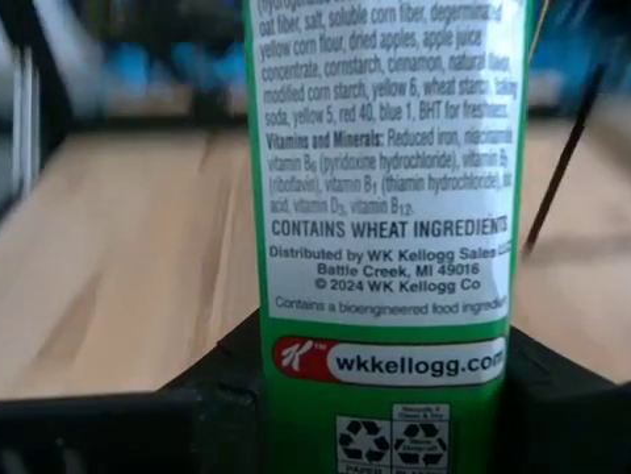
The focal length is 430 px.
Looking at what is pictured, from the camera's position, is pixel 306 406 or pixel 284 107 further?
pixel 284 107

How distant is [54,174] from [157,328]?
292 mm

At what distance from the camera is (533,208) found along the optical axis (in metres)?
0.447

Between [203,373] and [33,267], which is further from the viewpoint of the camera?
[33,267]

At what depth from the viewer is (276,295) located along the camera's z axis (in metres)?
0.063

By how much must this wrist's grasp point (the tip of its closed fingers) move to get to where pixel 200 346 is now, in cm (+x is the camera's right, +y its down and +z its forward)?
(-10.0, 6.5, 21.5)

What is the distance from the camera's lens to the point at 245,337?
0.075 m

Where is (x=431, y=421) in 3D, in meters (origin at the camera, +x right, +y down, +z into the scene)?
(0.017, 0.027, 0.061)

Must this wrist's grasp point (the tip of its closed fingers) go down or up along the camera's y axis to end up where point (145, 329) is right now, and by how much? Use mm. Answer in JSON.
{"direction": "down", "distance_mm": 55}

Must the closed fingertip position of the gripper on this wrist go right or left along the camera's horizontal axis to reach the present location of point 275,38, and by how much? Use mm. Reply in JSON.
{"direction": "left", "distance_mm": 19}

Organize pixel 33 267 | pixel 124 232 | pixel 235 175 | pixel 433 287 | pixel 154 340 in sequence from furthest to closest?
pixel 235 175
pixel 124 232
pixel 33 267
pixel 154 340
pixel 433 287

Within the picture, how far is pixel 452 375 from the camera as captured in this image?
6.1cm

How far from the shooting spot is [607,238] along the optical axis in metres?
0.410

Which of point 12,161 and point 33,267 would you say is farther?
point 12,161

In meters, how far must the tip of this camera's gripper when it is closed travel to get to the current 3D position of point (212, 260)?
0.306

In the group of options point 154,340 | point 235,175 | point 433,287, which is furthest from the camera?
point 235,175

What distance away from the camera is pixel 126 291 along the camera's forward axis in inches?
14.43

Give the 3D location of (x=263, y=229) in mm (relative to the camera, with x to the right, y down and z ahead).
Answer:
(-8, -1, 63)

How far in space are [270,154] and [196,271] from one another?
0.340 meters

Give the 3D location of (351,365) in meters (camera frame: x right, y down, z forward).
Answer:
(0.005, 0.018, 0.060)

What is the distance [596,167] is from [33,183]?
67.2 cm

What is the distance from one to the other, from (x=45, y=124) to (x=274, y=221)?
0.616 metres

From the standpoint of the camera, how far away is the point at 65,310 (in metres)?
0.352

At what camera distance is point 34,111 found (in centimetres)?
52.0

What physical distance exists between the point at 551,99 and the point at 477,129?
68.5 centimetres

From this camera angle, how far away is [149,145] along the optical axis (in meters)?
0.560

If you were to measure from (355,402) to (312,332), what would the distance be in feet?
0.038
